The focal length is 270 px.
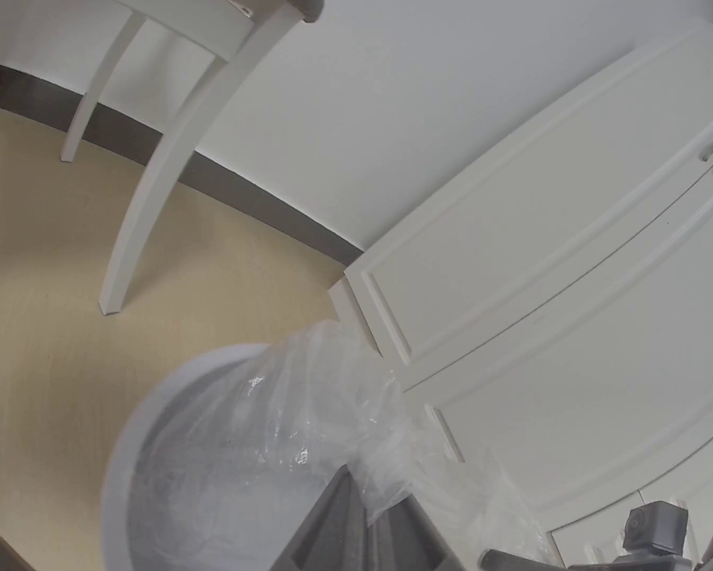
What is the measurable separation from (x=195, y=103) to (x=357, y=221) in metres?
0.784

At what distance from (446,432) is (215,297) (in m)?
0.549

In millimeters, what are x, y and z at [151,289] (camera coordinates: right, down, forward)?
(-339, -3, 389)

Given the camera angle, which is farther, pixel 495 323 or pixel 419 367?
pixel 419 367

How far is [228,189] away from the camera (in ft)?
2.280

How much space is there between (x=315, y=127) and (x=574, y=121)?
2.153ft

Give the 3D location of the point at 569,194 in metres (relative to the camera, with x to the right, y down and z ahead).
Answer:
(0.459, -0.215, 0.492)

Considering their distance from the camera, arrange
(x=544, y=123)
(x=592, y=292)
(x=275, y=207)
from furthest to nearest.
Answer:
(x=275, y=207) > (x=544, y=123) > (x=592, y=292)

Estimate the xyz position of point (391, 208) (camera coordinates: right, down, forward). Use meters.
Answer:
(0.126, -0.279, 0.978)

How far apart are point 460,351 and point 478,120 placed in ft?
2.424

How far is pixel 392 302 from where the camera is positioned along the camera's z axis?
692mm

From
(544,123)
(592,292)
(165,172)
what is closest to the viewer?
(165,172)

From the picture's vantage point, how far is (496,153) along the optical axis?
2.064 feet

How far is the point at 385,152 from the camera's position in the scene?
791mm

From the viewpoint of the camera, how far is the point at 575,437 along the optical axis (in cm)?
35.6

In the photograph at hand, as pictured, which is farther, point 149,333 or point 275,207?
point 275,207

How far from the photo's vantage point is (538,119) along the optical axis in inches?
22.82

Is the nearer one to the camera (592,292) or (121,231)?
(121,231)

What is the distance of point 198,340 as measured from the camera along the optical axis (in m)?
0.404

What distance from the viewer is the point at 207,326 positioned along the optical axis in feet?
1.432

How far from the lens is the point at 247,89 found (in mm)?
531

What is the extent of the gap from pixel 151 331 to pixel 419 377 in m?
0.531

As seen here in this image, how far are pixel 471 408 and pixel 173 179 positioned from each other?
1.997 ft
